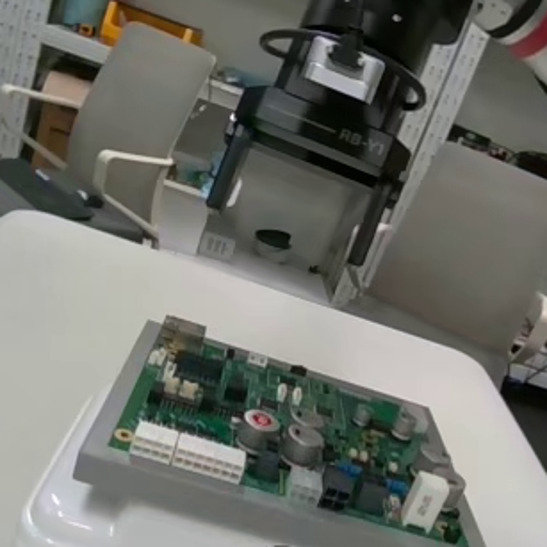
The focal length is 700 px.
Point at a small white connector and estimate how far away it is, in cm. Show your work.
Pixel: (146, 440)
Endpoints: (134, 437), (174, 448)
Apparent span = sqrt((174 - 134)^2 + (448 - 437)^2) = 41 px
True span ≈ 1.8 cm
Depth = focal length * true span / apparent span = 700 * 1.8 / 41 = 30.7 cm
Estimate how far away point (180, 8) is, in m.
2.872
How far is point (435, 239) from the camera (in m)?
2.077
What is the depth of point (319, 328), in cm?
100.4
